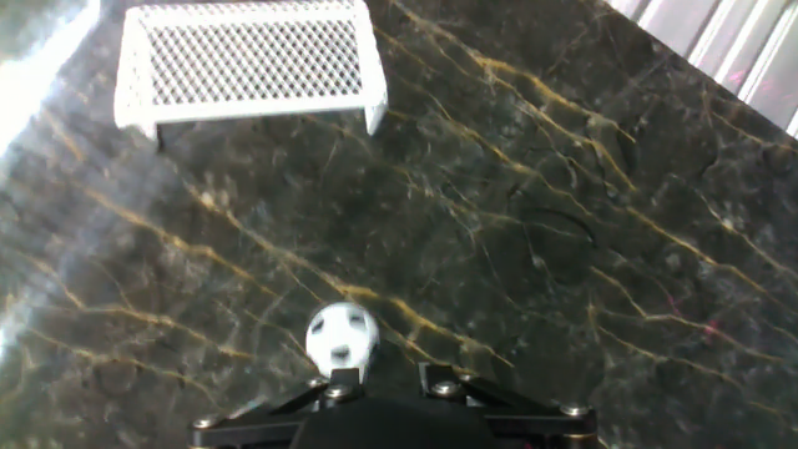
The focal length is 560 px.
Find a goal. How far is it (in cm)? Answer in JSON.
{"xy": [245, 61], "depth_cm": 29.2}
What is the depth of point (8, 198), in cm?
27.2
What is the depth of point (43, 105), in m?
0.278
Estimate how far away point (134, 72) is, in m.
0.248
